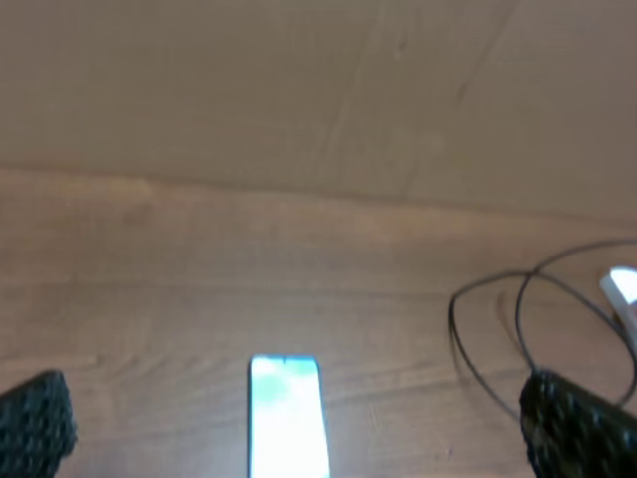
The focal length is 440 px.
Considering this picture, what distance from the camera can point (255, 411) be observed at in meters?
0.432

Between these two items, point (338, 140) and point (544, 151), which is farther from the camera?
point (544, 151)

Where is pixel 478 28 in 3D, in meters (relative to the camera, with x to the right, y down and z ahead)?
(0.173, -0.228, 0.488)

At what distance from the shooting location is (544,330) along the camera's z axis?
60.4cm

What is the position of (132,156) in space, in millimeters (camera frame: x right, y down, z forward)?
(-246, -108, 559)

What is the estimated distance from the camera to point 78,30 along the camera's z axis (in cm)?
42.8

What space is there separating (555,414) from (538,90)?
56.5 centimetres

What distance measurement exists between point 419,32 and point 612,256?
0.502 meters

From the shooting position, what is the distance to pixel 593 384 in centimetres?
57.2

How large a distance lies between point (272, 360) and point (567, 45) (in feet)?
1.578

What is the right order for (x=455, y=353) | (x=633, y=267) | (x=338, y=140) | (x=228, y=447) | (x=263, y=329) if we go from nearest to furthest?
(x=228, y=447) < (x=263, y=329) < (x=455, y=353) < (x=338, y=140) < (x=633, y=267)

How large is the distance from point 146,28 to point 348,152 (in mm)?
291

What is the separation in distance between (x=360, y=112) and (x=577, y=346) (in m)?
0.419

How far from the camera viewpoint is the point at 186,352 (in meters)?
0.456

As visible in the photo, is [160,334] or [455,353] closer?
[160,334]

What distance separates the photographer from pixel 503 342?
0.574 meters

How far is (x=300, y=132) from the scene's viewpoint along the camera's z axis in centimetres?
56.6

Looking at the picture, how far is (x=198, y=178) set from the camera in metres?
0.603

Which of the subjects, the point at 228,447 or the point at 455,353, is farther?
the point at 455,353

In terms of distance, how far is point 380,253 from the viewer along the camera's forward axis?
0.609m

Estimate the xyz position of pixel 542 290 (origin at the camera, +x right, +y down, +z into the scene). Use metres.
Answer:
(0.317, 0.073, 0.648)

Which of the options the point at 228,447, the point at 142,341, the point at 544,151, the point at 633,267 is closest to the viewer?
the point at 228,447

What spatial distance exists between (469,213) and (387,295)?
231mm
